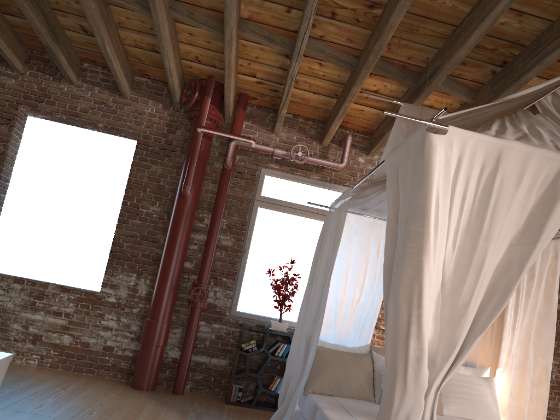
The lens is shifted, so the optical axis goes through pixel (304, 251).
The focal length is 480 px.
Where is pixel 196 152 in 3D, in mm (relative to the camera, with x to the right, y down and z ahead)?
(-1139, -1050, 5094)

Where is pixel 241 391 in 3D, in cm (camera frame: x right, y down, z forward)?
(-66, 148, 513)

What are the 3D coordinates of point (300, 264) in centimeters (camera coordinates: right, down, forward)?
(-4, 16, 572)

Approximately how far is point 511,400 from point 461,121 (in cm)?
262

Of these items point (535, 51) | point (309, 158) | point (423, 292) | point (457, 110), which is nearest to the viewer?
point (423, 292)

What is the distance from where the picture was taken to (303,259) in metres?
5.73

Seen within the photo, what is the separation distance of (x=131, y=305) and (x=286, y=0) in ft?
11.4

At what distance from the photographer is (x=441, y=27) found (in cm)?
377

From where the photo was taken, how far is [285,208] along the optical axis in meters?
5.73

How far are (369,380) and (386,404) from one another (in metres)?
1.94

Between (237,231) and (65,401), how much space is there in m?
2.44

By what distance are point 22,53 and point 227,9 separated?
9.95ft

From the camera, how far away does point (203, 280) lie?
521cm

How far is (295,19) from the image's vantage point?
401 cm

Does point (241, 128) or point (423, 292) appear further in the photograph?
point (241, 128)

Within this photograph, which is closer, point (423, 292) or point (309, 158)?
point (423, 292)

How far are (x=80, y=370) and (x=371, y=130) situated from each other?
13.9 ft

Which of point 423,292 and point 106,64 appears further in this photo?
point 106,64

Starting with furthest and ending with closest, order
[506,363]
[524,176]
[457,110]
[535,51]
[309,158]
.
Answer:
[309,158] > [457,110] > [506,363] > [535,51] > [524,176]

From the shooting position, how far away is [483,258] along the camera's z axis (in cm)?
219

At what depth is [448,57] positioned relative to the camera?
3764 mm

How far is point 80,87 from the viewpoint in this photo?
543 centimetres

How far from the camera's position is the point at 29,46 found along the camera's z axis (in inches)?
209
